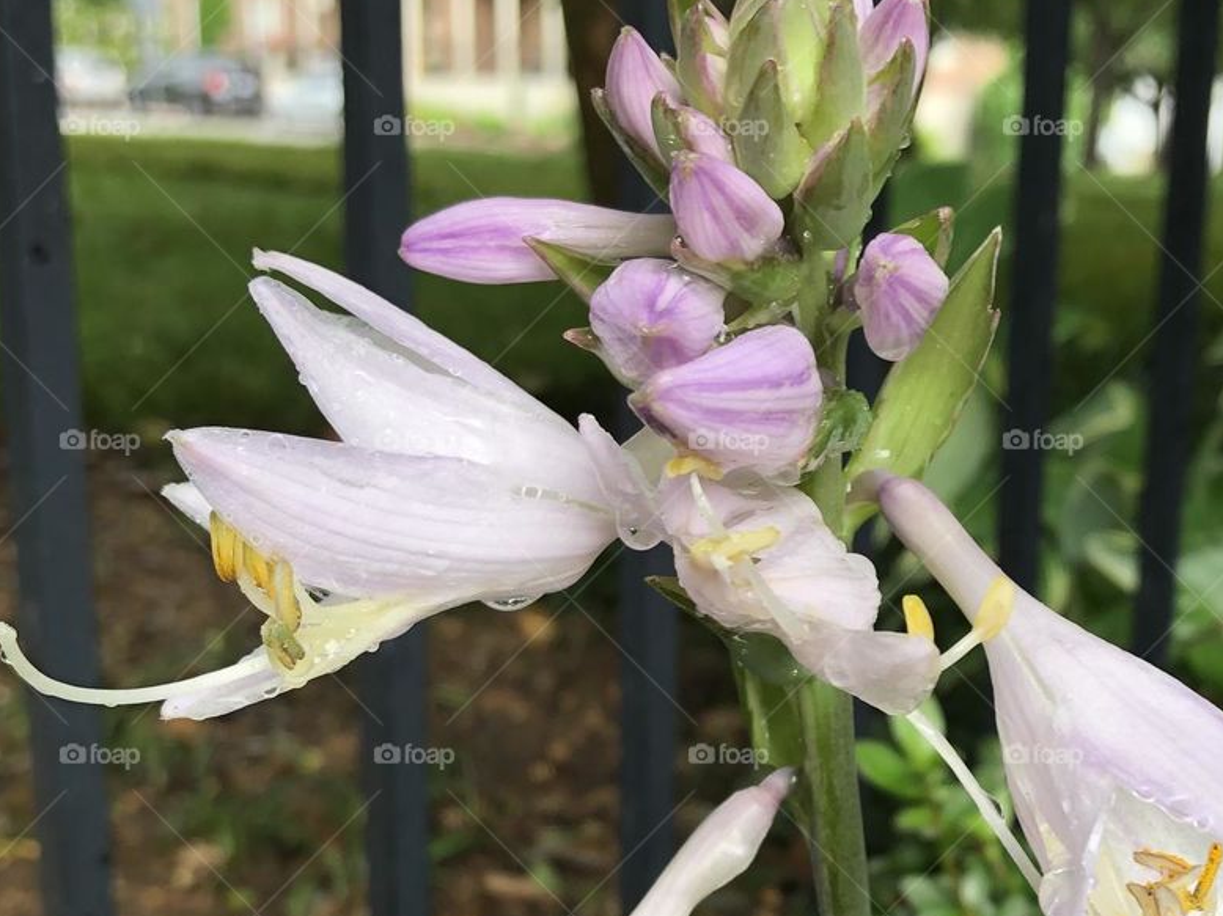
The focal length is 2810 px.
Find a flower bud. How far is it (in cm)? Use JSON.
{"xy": [513, 231], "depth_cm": 21.9}
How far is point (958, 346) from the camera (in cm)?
21.5
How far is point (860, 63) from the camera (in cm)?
21.2
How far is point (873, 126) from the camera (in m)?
0.215
